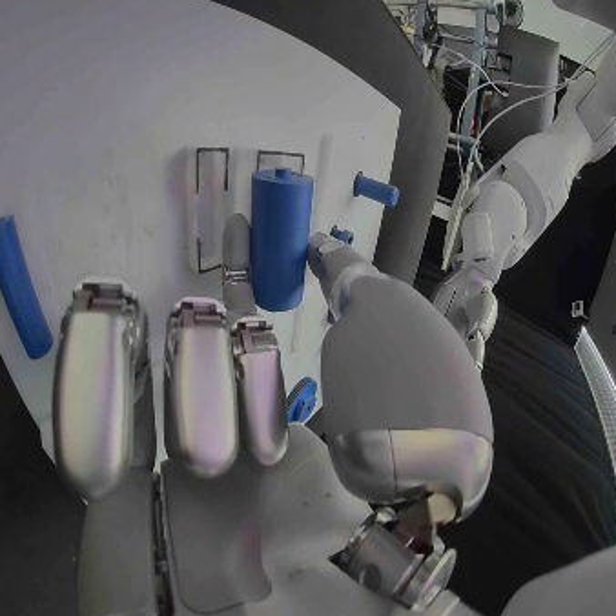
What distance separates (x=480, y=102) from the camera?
3.248 ft

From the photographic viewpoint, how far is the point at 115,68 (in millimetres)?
64

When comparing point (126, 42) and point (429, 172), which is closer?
point (126, 42)

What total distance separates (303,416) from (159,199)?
0.274 meters

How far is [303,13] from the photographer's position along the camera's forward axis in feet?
0.401

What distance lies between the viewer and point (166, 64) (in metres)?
0.080

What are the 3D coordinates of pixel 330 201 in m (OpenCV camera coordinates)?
(0.021, -0.077, 0.212)

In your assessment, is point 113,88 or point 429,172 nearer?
point 113,88

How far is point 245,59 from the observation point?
10.9 cm

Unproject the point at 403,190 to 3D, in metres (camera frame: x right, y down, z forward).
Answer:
(0.160, -0.152, 0.369)

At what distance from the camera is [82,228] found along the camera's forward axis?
3.14 inches

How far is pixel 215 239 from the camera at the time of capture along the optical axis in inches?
5.21

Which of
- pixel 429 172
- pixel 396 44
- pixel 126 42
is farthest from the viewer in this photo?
pixel 429 172

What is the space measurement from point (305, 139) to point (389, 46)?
0.175 m

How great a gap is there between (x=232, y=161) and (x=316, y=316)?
0.173 m

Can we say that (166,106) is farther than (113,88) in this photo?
Yes

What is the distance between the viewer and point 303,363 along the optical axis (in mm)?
297

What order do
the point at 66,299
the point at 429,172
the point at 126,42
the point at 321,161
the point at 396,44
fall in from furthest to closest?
the point at 429,172 → the point at 396,44 → the point at 321,161 → the point at 66,299 → the point at 126,42

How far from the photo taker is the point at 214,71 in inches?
3.91

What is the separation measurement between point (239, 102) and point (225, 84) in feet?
0.043

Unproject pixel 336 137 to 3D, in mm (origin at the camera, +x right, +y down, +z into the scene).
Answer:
(27, -118, 192)

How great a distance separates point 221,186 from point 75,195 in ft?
0.247

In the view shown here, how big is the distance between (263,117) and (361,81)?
128 mm
